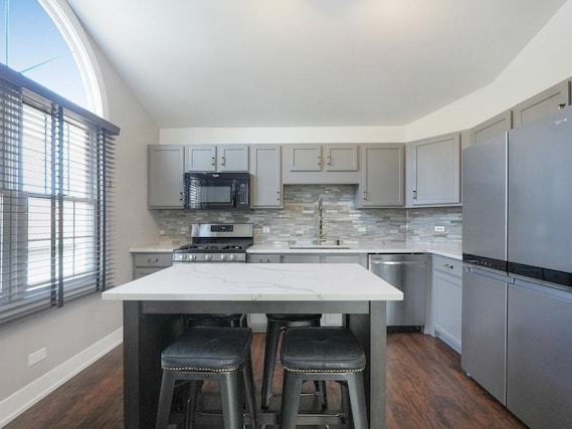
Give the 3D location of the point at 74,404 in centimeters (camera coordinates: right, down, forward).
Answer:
(-141, 127, 183)

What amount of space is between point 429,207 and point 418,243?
1.60 ft

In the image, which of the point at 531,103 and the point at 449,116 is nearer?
the point at 531,103

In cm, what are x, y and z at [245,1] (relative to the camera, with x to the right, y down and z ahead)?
(-31, -168, 214)

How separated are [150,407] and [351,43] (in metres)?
2.95

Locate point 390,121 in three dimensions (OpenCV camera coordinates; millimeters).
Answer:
(1337, -1189, 3397)

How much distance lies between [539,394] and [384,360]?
3.29 ft

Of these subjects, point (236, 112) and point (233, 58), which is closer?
point (233, 58)

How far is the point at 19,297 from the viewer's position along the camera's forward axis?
5.83 feet

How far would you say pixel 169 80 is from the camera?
2.91 m

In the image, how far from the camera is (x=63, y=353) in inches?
83.7

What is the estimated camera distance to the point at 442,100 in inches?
119

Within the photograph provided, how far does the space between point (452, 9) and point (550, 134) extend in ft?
4.57

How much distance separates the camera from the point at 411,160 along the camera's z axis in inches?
124

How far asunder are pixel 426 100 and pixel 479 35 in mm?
803

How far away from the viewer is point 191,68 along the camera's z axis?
9.02ft

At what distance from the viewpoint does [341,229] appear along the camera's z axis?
3572 millimetres

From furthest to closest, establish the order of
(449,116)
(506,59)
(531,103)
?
(449,116) → (506,59) → (531,103)

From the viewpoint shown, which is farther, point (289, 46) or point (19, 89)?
point (289, 46)

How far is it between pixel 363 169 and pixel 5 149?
3.12 m

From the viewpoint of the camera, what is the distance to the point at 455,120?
3020 millimetres

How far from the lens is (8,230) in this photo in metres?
1.71

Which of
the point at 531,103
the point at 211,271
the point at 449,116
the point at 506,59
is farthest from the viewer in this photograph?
the point at 449,116
